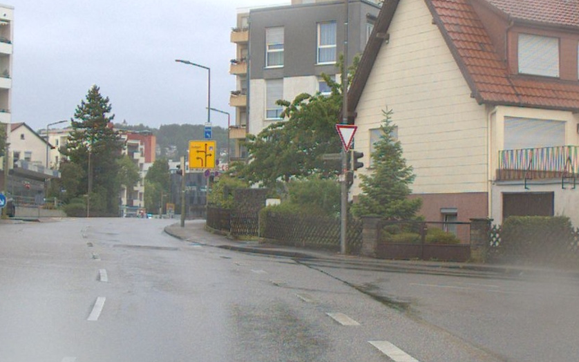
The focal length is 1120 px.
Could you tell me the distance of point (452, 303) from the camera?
55.6 ft

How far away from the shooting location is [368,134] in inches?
1513

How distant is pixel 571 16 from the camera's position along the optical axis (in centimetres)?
3616

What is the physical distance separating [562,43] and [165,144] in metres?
31.2

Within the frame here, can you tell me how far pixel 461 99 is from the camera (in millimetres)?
33977

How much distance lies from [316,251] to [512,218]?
225 inches

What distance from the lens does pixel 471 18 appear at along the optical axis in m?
35.0

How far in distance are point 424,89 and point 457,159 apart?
8.97ft

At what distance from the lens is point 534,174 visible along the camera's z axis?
3338 centimetres

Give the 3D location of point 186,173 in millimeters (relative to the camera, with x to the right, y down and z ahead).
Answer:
(-5760, -375, 62338)

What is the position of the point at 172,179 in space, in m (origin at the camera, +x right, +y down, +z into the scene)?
(-6.51, -0.10, 62.13)

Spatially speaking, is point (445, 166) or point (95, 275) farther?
point (445, 166)

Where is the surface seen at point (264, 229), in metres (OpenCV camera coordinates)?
(-0.82, 1.50, 35.94)

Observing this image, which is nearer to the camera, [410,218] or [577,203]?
[577,203]

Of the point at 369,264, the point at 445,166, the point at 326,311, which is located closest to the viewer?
the point at 326,311

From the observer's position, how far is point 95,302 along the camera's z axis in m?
15.4

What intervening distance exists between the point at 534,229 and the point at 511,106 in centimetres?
553

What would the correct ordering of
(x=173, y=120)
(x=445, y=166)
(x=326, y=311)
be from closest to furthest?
(x=326, y=311) → (x=445, y=166) → (x=173, y=120)

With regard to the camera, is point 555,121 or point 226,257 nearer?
point 226,257

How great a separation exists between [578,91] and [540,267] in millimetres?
10001

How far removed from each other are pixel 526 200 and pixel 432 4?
269 inches

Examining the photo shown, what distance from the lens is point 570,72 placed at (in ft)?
115

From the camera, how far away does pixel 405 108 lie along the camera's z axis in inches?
1439
